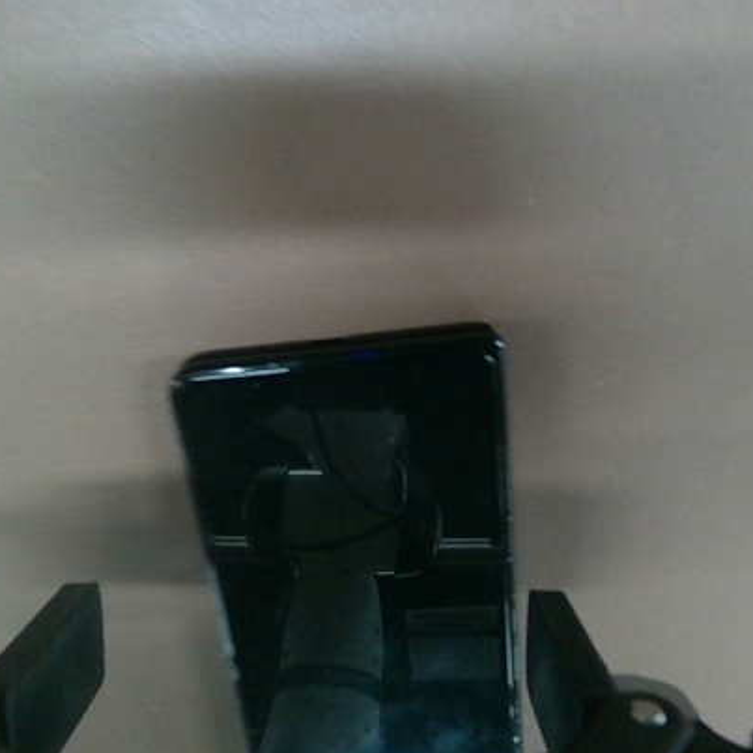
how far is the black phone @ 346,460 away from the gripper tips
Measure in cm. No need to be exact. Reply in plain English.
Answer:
Straight-line range from the fingertips to the black phone @ 346,460: 4 cm.
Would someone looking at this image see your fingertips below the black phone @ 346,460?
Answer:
Yes.
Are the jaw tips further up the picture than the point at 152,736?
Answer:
Yes.
